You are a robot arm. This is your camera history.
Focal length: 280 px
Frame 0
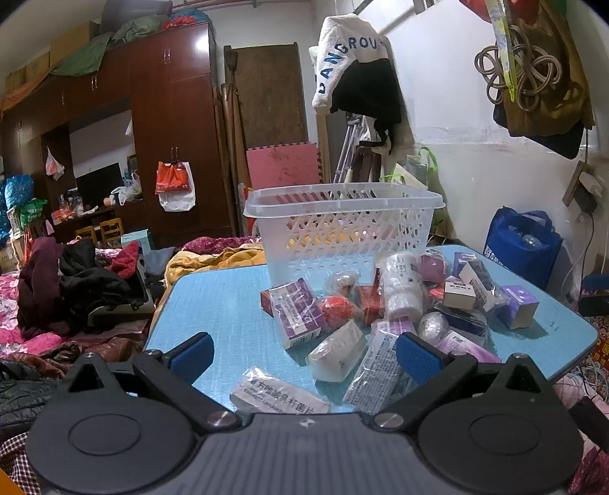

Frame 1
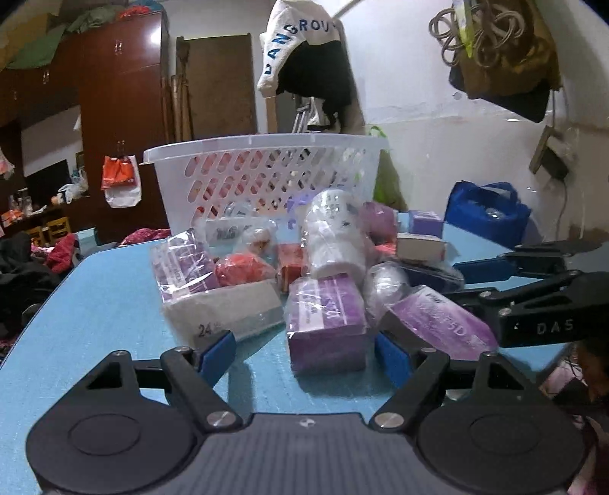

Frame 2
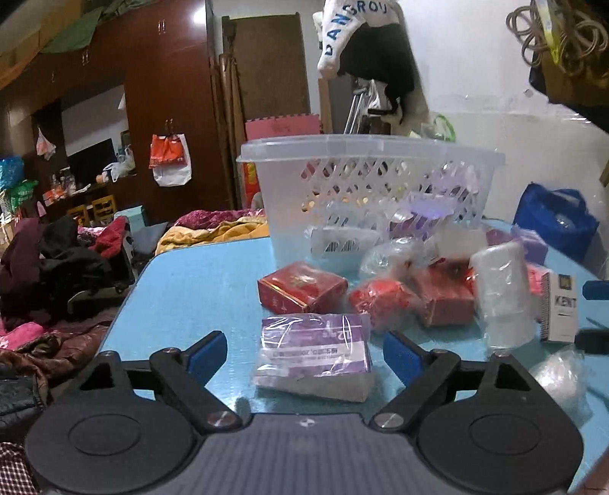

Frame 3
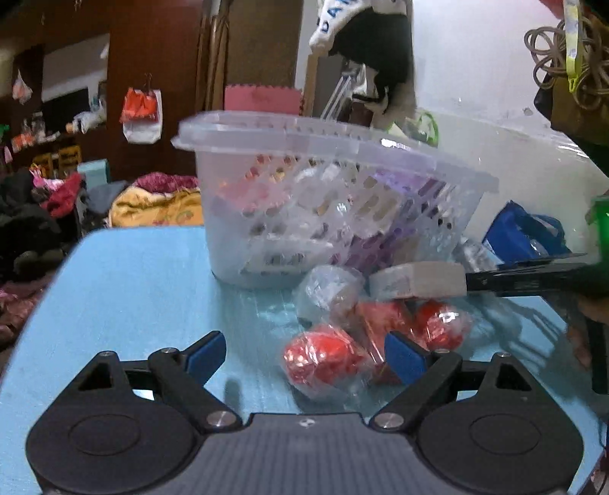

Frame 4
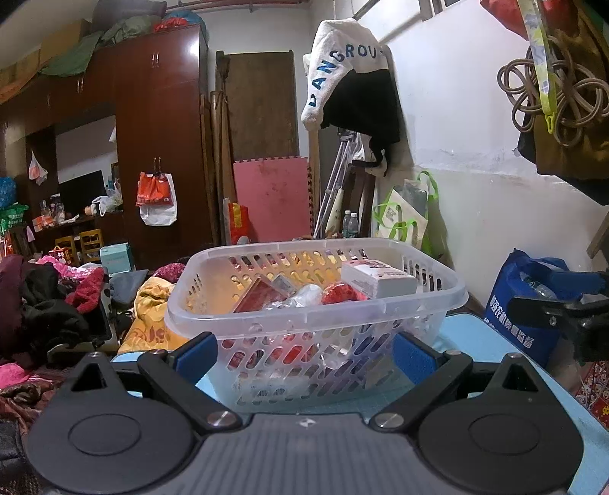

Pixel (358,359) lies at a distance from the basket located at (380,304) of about 2.7in.
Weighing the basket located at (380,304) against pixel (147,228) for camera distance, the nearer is the basket located at (380,304).
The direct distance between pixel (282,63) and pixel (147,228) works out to 81.6in.
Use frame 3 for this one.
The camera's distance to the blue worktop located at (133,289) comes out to 8.2in.
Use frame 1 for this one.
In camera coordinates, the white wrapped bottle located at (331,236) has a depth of 7.5in.
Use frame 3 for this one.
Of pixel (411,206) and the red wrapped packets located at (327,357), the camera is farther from pixel (411,206).
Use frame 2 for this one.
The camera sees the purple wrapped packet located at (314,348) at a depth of 6.0in.
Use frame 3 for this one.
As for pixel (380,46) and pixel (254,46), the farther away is pixel (254,46).
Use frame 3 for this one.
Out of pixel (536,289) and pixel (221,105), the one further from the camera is pixel (221,105).
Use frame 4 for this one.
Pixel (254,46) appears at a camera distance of 86.8in.
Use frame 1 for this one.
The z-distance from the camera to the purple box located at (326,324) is 5.4in.
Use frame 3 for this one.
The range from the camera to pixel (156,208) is 36.8in.
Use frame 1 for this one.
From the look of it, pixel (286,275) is 8.6in from the camera.
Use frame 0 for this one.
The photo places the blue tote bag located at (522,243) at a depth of 24.2in.
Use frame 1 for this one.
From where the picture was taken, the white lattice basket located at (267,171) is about 10.9in away.
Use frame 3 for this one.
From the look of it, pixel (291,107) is 94.5in from the camera.
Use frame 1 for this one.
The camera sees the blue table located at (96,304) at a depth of 8.5in.
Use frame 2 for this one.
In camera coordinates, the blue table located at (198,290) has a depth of 10.6in.
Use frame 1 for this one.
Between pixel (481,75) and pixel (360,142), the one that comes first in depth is pixel (360,142).
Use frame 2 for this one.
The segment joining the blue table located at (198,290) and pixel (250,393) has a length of 5.6in.
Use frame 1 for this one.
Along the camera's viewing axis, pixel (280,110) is 100.7in out.
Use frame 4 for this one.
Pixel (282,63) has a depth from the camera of 91.1in.
